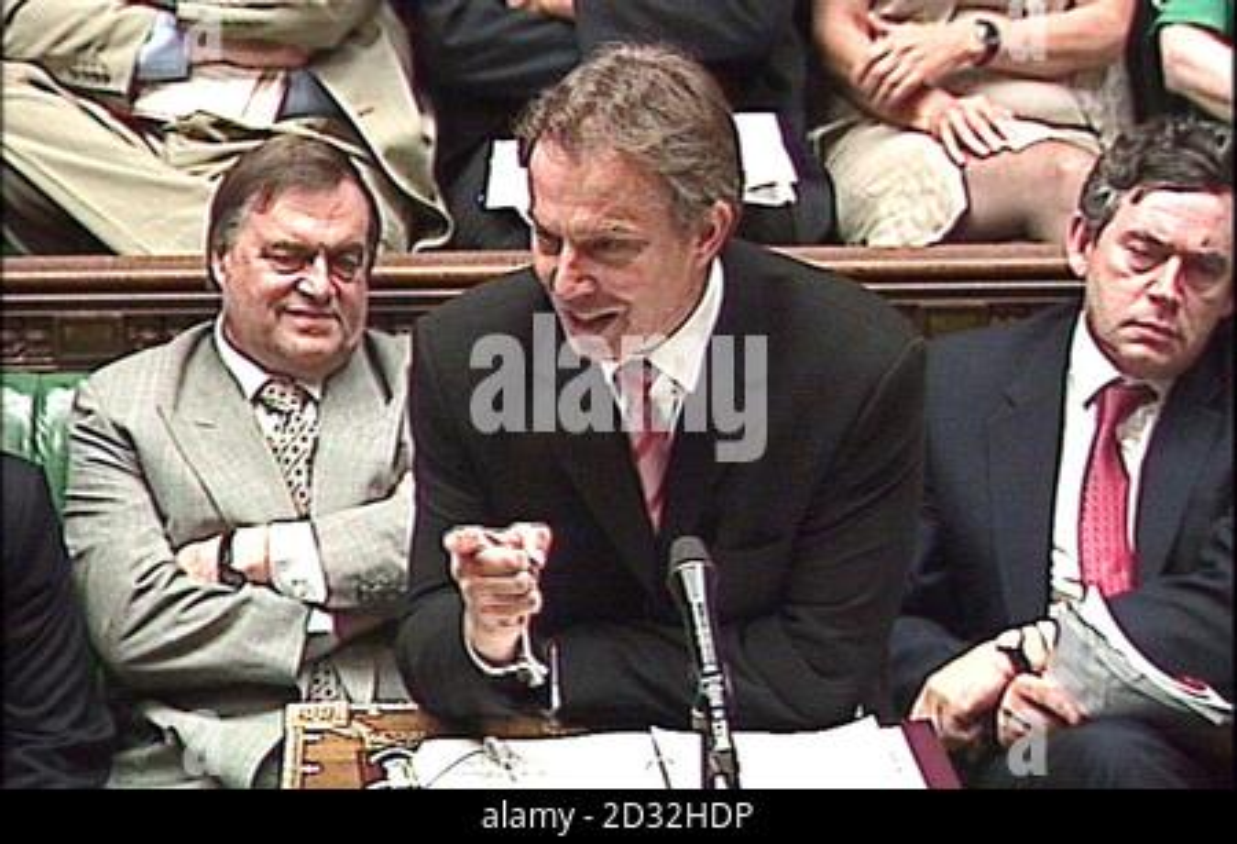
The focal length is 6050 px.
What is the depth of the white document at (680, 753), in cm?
413.3
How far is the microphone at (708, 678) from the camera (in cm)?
387.7
